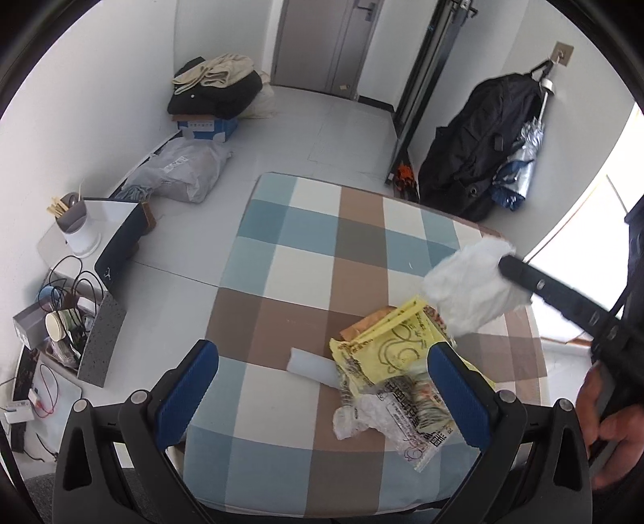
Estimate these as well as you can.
What distance separates the checked table near (306, 258) from the camera?
approx. 26.1 cm
Are the camera and pixel (389, 268) more than 20 cm apart?
yep
Estimate how far from the lens pixel (259, 109) is.
approx. 124.4 cm
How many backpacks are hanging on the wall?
There is one backpack hanging there.
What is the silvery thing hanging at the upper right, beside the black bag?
A folded umbrella
is pixel (207, 270) further away than 140 cm from cam
nope
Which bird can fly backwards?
A hummingbird
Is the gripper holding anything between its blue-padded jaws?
No, the jaws are open and not gripping anything.
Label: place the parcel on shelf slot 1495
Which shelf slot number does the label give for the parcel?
The label gives slot 1495.
